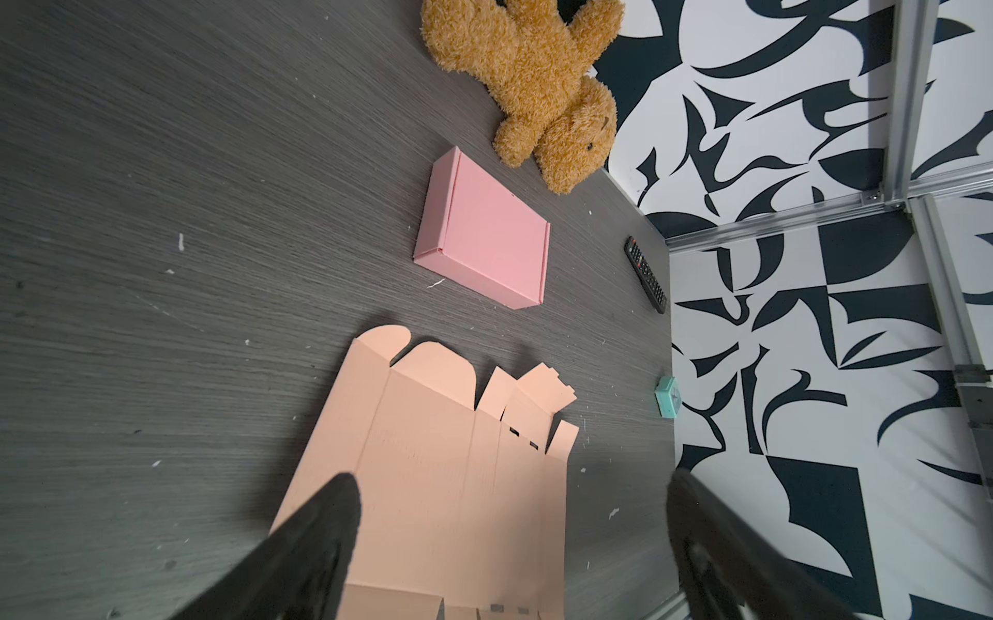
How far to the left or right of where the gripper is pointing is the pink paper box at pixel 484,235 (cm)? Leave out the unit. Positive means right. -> -2.0
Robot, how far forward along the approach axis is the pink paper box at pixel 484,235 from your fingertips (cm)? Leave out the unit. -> 27.5
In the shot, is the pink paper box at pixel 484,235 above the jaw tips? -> yes
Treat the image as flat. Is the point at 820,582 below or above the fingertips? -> below
